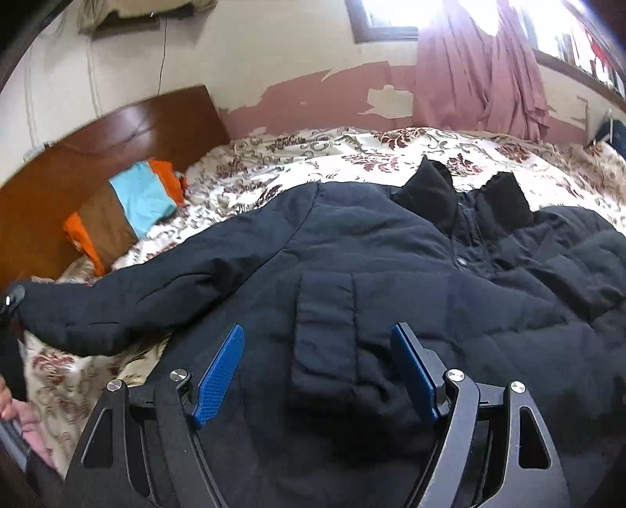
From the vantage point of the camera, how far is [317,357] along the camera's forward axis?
0.140 metres

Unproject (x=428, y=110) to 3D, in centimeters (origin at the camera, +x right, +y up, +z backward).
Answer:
(51.9, 71.1, -85.5)

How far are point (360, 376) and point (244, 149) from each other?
113.7 cm

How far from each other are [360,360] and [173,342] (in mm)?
151

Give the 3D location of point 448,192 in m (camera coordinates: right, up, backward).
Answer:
(0.178, 0.097, -0.279)

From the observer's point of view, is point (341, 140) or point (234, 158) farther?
point (234, 158)

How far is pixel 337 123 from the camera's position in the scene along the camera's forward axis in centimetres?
113.2

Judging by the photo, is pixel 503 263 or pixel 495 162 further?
pixel 495 162

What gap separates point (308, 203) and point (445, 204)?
0.175 metres

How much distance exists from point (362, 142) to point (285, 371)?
79.2 cm

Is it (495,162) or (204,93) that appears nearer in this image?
(495,162)

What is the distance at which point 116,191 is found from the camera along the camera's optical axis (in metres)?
0.584

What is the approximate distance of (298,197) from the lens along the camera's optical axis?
26.0 cm

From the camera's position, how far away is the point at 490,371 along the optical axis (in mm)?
122

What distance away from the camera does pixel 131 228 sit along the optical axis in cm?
59.5

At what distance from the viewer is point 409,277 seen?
19.2cm

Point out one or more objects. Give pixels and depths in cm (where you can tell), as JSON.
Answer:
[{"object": "floral bedspread", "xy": [352, 152]}, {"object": "wooden headboard", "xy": [98, 144]}, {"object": "striped pillow", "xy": [129, 207], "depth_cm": 60.5}]

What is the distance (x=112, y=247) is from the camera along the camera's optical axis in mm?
536
